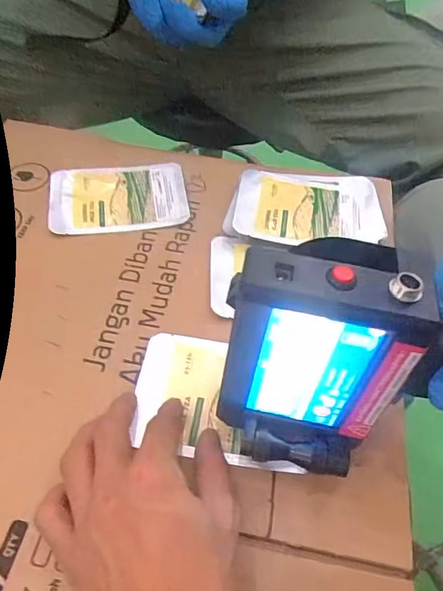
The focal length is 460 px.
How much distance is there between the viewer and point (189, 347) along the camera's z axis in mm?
351

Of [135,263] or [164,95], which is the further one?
[164,95]

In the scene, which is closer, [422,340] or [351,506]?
[422,340]

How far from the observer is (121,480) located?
0.237 meters

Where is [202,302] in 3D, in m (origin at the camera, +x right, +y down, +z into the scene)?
(-0.015, 0.006, 0.377)

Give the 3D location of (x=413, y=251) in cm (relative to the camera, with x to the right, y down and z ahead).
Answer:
(17.6, -4.1, 42.3)

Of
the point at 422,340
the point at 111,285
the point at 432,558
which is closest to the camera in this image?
the point at 422,340

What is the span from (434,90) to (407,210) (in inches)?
5.73

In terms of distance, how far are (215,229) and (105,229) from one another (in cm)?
10.2

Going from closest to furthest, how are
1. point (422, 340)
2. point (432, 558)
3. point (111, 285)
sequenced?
point (422, 340) < point (111, 285) < point (432, 558)

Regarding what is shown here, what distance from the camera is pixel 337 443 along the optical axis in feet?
0.913

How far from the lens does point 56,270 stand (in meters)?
0.396

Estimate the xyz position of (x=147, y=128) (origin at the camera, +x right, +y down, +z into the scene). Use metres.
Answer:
(-0.119, -0.269, 0.742)

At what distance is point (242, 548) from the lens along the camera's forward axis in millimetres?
275

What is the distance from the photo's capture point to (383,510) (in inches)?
11.49

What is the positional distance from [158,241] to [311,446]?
0.230 metres

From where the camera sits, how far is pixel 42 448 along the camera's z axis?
30.6 centimetres

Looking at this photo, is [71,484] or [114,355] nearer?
[71,484]

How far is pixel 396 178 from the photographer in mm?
521

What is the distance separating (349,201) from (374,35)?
22.7 cm

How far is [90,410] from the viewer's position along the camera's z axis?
1.046ft

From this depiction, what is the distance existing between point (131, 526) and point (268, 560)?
3.92 inches

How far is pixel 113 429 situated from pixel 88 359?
0.271 ft
